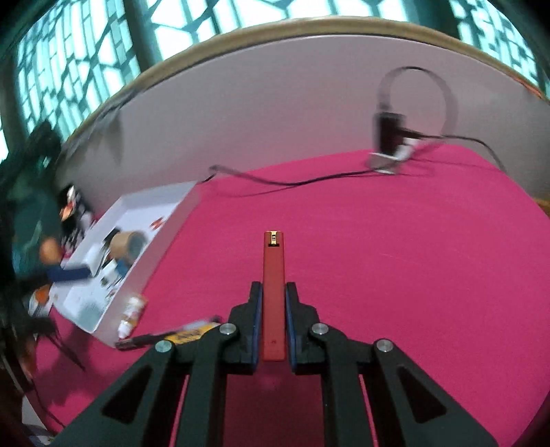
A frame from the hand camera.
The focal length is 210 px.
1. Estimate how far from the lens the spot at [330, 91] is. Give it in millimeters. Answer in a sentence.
The distance between the lens and the spot at [330, 91] is 325 millimeters.
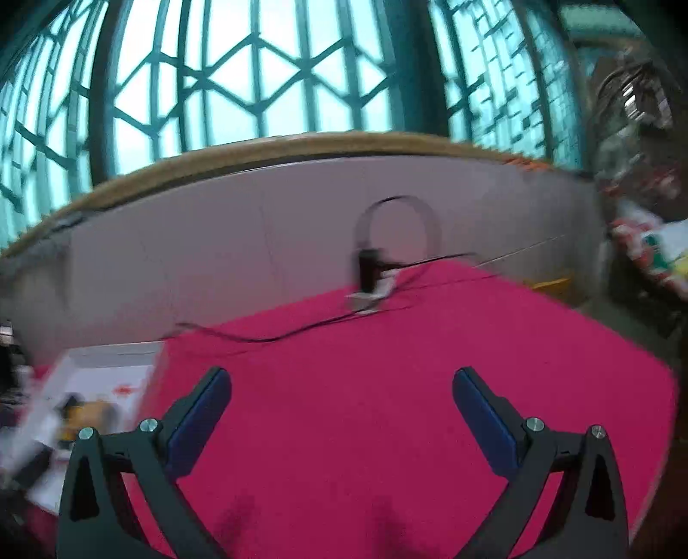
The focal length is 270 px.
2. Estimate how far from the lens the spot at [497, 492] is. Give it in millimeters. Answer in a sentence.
The distance between the lens and the spot at [497, 492] is 143 millimeters.
